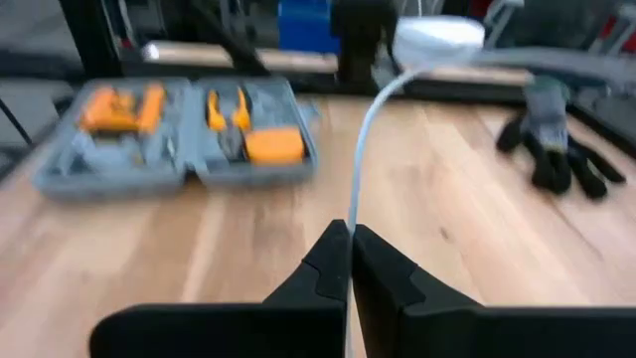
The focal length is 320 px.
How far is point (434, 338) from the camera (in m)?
0.047
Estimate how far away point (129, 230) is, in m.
0.259
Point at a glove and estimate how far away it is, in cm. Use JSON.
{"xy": [563, 157], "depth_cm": 37.8}
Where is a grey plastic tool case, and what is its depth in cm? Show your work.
Location: (149, 179)
Edge pixels: (55, 139), (182, 139)
Apparent size = 182 − 55 = 127 px
Physical size ≈ 11.7 cm
Distance from the camera = focal length × physical size ÷ apparent size = 320 × 11.7 ÷ 127 = 29.5 cm
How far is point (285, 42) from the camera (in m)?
1.766
